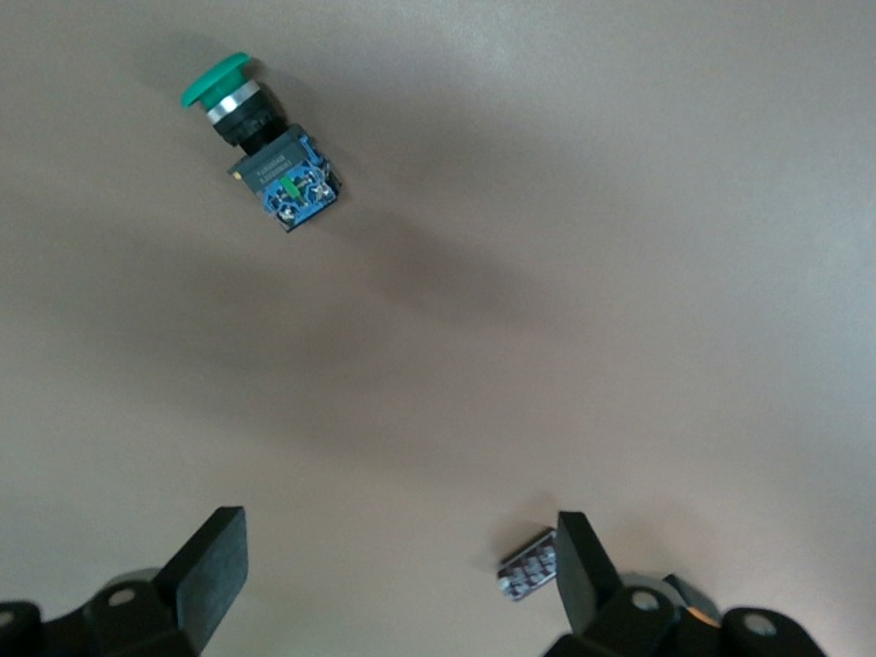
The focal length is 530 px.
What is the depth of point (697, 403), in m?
0.370
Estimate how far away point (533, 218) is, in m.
0.301
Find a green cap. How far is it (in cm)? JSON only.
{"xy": [223, 78], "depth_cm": 23.5}
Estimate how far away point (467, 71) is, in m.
0.264
